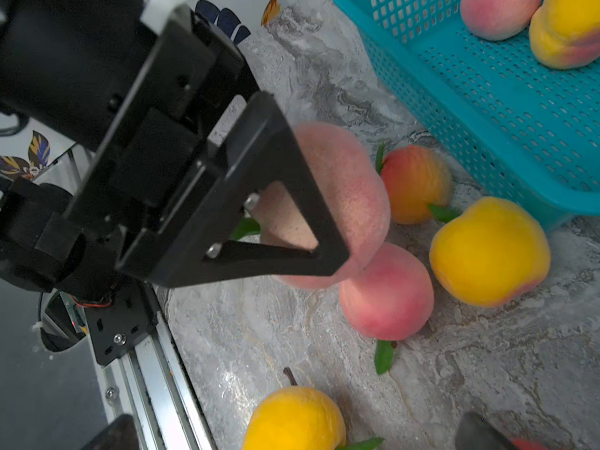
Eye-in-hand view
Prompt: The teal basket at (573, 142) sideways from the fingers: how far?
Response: Estimate: 26.2 centimeters to the right.

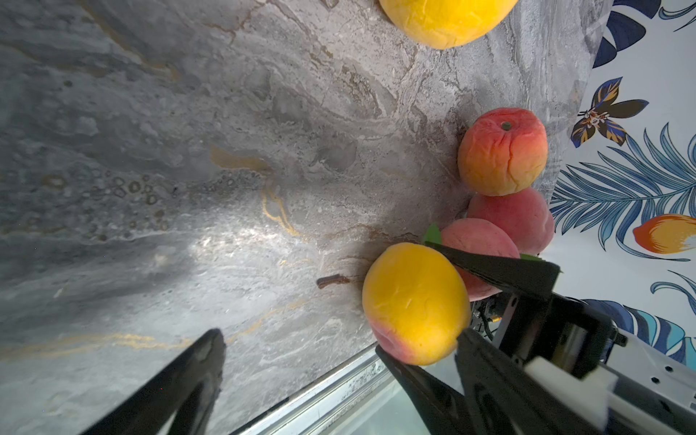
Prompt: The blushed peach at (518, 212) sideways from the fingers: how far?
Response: Estimate: 16.6 centimeters to the right.

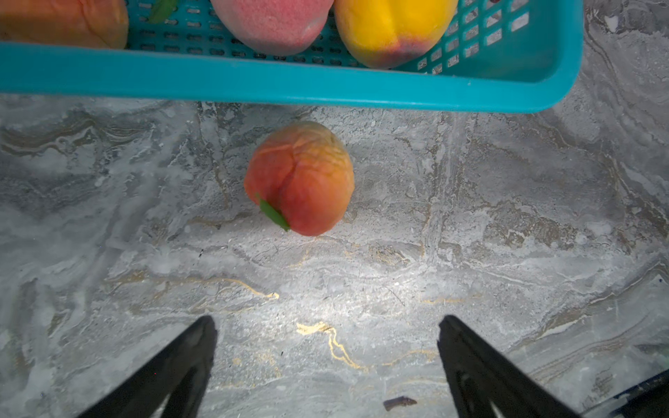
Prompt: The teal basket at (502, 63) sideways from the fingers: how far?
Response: Estimate: 10.1 centimeters to the right.

